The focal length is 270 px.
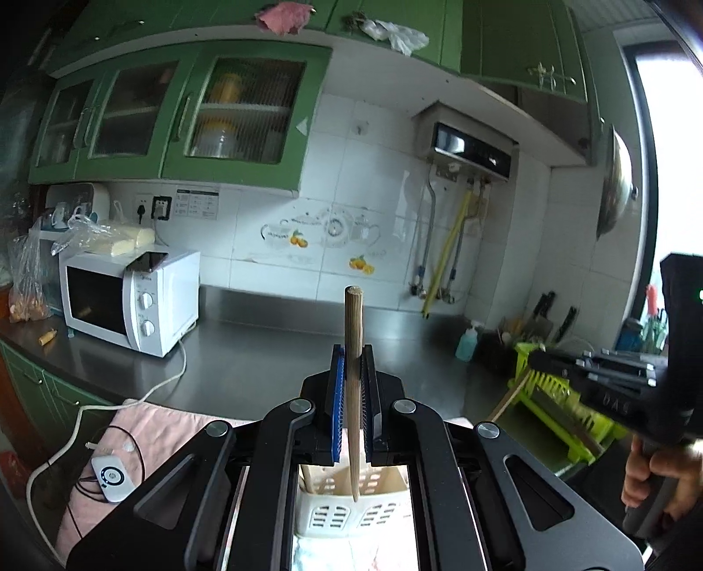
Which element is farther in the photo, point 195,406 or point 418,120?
point 418,120

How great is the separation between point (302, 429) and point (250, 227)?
3.024 ft

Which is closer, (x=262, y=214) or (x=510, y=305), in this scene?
(x=262, y=214)

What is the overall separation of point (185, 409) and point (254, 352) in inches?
13.05

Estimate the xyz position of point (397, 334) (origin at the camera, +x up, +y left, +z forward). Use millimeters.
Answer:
(-206, -179, 1097)

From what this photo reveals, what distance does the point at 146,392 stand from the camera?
443 mm

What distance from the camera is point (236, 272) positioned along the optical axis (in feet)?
3.01

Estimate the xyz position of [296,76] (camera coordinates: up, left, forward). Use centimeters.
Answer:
(53.9, 15.0, 54.0)

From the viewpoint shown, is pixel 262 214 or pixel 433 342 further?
pixel 433 342

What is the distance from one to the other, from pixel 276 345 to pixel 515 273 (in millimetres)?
964

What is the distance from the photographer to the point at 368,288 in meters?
1.04

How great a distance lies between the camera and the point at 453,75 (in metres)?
0.52

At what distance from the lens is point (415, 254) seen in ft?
3.44

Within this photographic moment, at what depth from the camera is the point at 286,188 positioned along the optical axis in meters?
0.59

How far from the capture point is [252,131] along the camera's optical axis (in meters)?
0.62

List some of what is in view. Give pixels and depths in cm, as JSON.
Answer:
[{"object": "wooden chopstick", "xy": [353, 316], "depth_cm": 11.3}, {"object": "white utensil holder", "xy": [334, 514], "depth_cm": 23.3}, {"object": "white microwave", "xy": [132, 303], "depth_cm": 50.9}]

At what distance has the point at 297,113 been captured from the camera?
54.3 cm

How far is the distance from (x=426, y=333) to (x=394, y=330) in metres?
0.15
